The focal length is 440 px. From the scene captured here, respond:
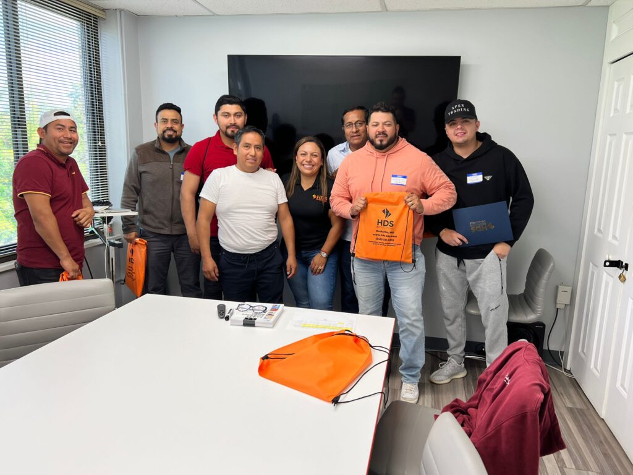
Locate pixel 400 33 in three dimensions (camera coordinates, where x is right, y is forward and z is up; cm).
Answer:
(62, 324, 151)

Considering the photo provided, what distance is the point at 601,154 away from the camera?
2.93 m

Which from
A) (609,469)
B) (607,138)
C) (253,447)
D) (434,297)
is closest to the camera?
(253,447)

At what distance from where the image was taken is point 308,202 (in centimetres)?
284

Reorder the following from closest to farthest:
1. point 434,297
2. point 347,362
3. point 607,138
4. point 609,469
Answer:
point 347,362 → point 609,469 → point 607,138 → point 434,297

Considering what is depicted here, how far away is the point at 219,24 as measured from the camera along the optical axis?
3.52 m

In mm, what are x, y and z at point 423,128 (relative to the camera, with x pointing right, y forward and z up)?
(777, 3197, 795)

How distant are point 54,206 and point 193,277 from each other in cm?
112

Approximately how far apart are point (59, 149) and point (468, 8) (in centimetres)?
285

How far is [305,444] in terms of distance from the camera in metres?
1.18

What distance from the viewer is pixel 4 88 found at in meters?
2.81

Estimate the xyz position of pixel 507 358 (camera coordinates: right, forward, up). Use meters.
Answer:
(0.65, 1.50, -0.41)

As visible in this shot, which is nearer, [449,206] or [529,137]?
[449,206]

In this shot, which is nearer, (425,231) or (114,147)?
(425,231)

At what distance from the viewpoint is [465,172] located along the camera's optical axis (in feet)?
8.97

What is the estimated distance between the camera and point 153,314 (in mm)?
2021

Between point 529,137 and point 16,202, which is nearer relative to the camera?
point 16,202

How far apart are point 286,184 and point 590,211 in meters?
2.11

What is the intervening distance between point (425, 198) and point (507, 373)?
157cm

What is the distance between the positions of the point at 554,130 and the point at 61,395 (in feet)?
10.8

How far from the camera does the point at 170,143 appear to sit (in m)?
3.28

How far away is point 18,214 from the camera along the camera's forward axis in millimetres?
2562

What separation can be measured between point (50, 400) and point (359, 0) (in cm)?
291
